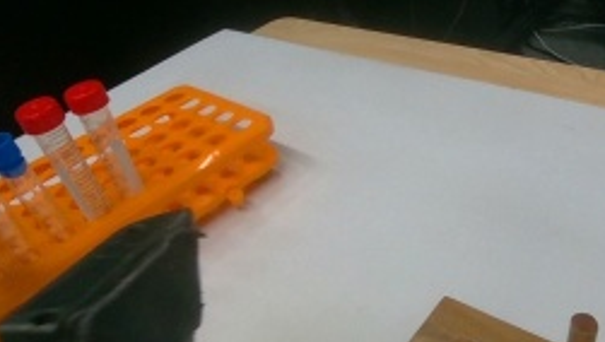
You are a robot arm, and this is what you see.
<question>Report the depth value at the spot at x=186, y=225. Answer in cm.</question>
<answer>around 8.5 centimetres</answer>
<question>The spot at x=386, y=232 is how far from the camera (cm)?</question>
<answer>around 33.4 centimetres</answer>
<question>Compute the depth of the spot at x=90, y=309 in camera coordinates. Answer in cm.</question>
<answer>around 6.4 centimetres</answer>
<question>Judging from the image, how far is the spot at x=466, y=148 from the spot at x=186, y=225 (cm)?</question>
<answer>around 33.5 centimetres</answer>
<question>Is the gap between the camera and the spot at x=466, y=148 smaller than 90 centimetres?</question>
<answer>yes</answer>
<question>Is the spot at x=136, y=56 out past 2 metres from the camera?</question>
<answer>no</answer>
